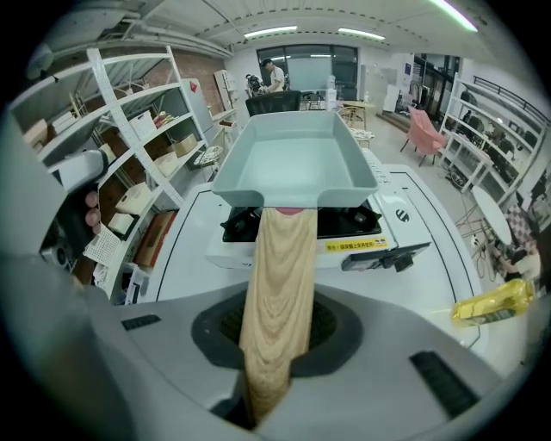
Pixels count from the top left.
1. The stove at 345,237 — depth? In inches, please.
Looks like 6.0 inches.
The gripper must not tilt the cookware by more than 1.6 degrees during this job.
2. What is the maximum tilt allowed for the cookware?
1.6 degrees
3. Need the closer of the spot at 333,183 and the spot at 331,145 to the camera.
The spot at 333,183 is nearer the lens.
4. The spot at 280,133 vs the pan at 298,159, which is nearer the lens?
That would be the pan at 298,159.
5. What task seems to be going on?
The gripper seems to be placing a pan on a stove or lifting it off.
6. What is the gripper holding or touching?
A wood-grain handle
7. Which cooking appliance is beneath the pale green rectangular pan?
A portable gas stove
